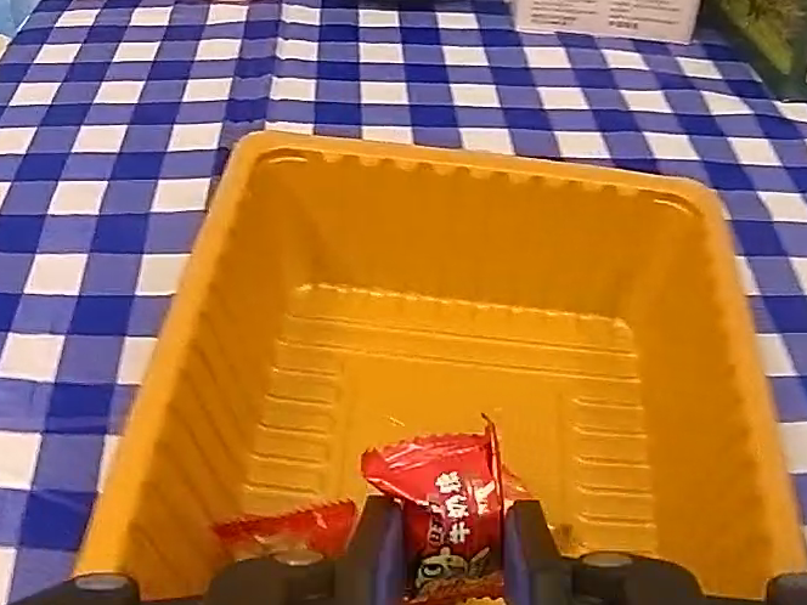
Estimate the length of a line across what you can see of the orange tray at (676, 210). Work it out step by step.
Physical size ≈ 21.8 cm
Edges: (148, 364), (761, 363)
Size in pixels = √((761 - 148)² + (364 - 363)²) = 613 px
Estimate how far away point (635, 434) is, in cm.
37.6
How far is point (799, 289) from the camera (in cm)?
45.4
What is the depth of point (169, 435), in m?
0.279
